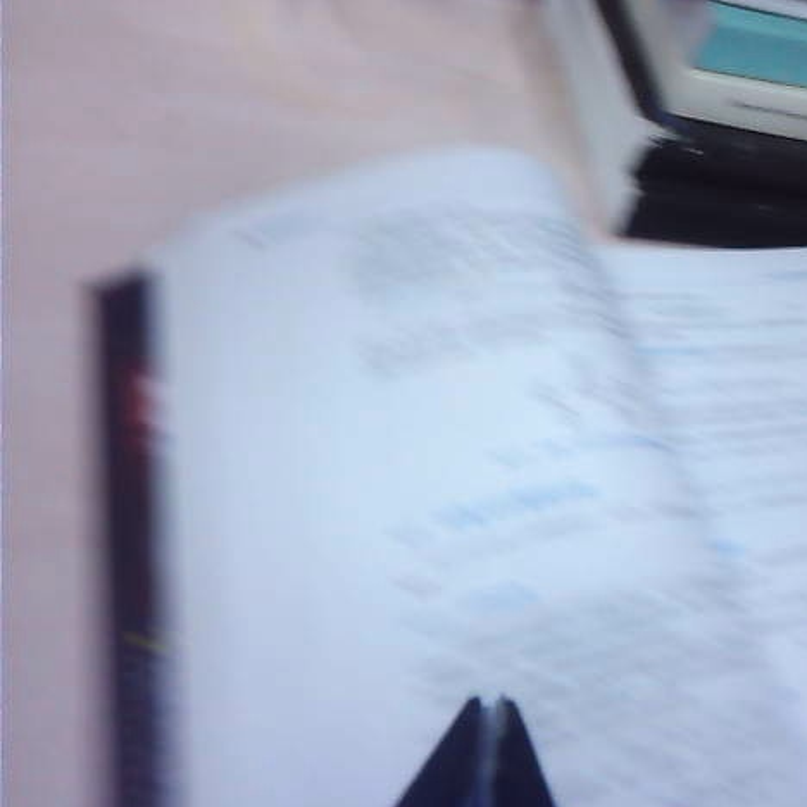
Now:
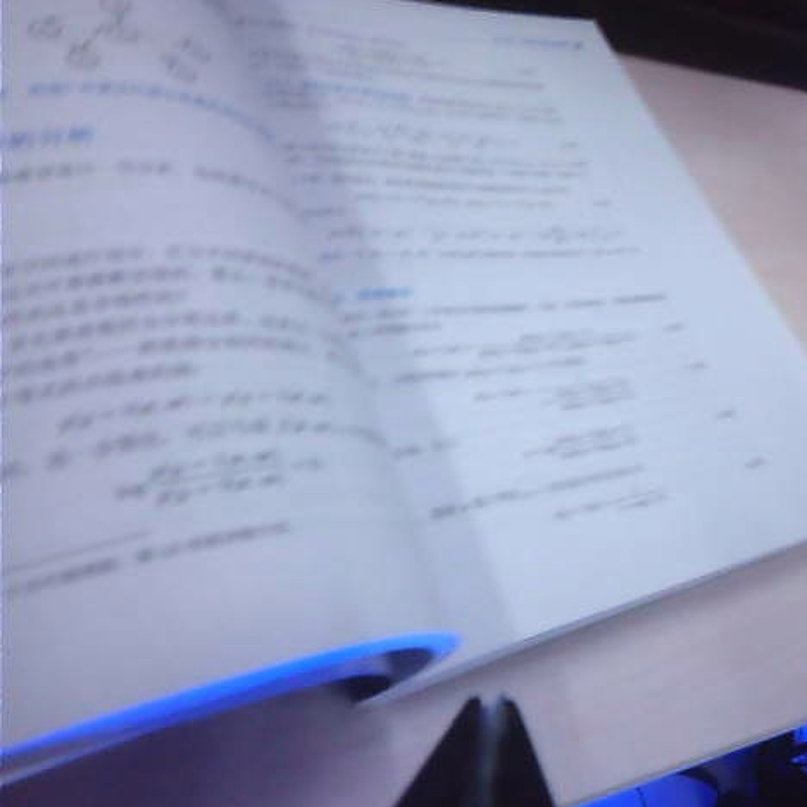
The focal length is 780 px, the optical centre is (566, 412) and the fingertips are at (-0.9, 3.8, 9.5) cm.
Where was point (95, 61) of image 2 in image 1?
[580, 421]
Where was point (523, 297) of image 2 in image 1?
out of view
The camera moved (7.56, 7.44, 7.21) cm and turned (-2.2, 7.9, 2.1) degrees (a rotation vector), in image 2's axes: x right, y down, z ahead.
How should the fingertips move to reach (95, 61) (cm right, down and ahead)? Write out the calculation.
Match in image 1: (580, 421)
Lens distortion: small
Without the rotation = (580, 421) rotated by (2.2, -7.9, -2.1) degrees = (472, 392)
Parallax in x = 472 - 95 = 377 px
Pixels from centre = 472 - 566 = -94 px
Depth = (focal length * move right - pixels from centre * move ahead) / parallax = (780 * 7.56 - (-94) * 7.21) / 377 = (5896.8 - (-677.74)) / 377 = 6574.54 / 377 = 17.4 cm
Right of the camera = (x - centre x) * depth / focal length = (95 - 566) * 17.4 / 780 = -10.5 cm
Down from the camera = (y - centre y) * depth / focal length = (61 - 412) * 17.4 / 780 = -7.8 cm
Offset = (right, down, depth) - fingertips = (-10.5, -7.8, 17.4) - (-0.9, 3.8, 9.5) = (-9.6, -11.6, 7.9) cm
Is that point where the fingertips would close? no
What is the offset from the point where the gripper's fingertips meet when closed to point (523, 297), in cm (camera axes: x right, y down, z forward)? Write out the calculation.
Match in image 1: out of view, so can't triangulate
Depth by eye: about 25.8 cm
Right of the camera = (x - centre x) * depth / focal length = (523 - 566) * 25.8 / 780 = -1.4 cm
Down from the camera = (y - centre y) * depth / focal length = (297 - 412) * 25.8 / 780 = -3.8 cm
Offset = (right, down, depth) - fingertips = (-1.4, -3.8, 25.8) - (-0.9, 3.8, 9.5) = (-0.5, -7.6, 16.3) cm
Is that point where the fingertips would close? no
